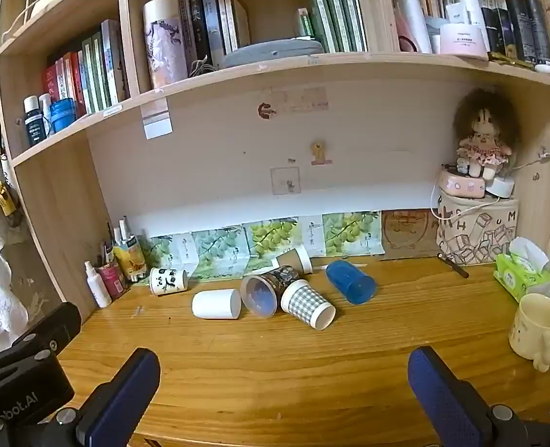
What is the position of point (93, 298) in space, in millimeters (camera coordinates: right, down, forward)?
(-511, 191, 706)

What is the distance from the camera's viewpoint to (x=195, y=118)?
2.324 feet

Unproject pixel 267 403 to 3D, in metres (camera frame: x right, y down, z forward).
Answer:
(-0.014, 0.263, 0.384)

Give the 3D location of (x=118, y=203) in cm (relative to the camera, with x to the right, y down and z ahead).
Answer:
(-47.2, -7.4, 81.8)

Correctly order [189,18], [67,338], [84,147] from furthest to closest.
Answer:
1. [84,147]
2. [189,18]
3. [67,338]

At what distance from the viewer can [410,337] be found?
1.489 feet

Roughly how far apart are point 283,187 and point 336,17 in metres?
0.432

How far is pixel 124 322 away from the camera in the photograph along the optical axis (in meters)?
0.629

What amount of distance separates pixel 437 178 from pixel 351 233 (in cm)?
27.9

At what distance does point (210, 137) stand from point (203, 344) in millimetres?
489

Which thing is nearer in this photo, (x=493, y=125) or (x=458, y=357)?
(x=458, y=357)

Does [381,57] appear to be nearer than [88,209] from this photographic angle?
Yes

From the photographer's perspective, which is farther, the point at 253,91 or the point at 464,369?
the point at 253,91

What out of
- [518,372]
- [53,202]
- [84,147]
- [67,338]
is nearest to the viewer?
[67,338]

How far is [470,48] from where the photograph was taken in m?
0.315

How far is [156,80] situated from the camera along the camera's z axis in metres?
0.421

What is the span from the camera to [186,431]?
34.6 cm

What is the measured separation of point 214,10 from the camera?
0.470 meters

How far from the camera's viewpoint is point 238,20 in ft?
1.670

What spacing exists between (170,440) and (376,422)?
303mm

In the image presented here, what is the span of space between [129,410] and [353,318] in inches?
20.11

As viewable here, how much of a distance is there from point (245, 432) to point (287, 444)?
64mm

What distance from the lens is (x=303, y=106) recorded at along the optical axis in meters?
0.673
